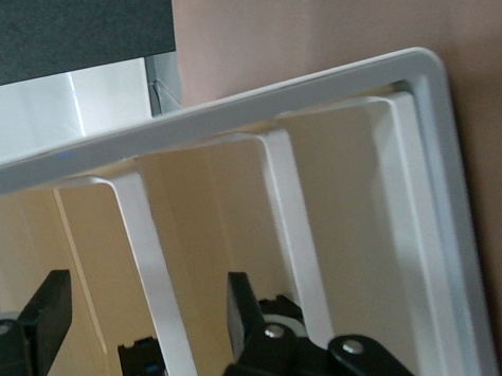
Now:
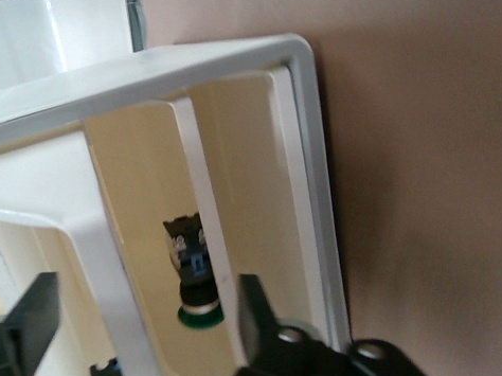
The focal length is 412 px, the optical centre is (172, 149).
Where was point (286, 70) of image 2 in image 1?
[406, 94]
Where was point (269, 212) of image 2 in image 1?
[372, 294]
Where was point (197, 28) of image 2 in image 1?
[249, 77]
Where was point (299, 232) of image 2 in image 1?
[429, 323]
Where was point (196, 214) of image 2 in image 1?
[284, 296]
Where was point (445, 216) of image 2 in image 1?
out of view
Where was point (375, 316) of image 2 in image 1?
out of view
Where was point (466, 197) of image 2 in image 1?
out of view
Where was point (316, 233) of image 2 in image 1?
[458, 325]
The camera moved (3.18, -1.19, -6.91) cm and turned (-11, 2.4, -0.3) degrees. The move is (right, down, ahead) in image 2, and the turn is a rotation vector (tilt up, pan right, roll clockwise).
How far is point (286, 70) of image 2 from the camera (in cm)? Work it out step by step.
In image 1: (406, 94)
Lens distortion: small
Without the rotation = (406, 94) rotated by (11, -2.4, 0.3) degrees = (394, 14)
Disparity in x = 394 - 286 = 108 px
Pixels from centre = 394 - 172 = 222 px
Depth = (focal length · move right - pixels from centre · move ahead) / disparity = (412 · 3.18 - 222 · (-6.91)) / 108 = (1310.16 - (-1534.02)) / 108 = 2844.18 / 108 = 26.3 cm
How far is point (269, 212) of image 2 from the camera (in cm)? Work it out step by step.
In image 1: (372, 294)
Lens distortion: small
Without the rotation = (372, 294) rotated by (11, -2.4, 0.3) degrees = (342, 209)
Disparity in x = 342 - 269 = 73 px
Pixels from centre = 342 - 172 = 170 px
Depth = (focal length · move right - pixels from centre · move ahead) / disparity = (412 · 3.18 - 170 · (-6.91)) / 73 = (1310.16 - (-1174.7)) / 73 = 2484.86 / 73 = 34.0 cm
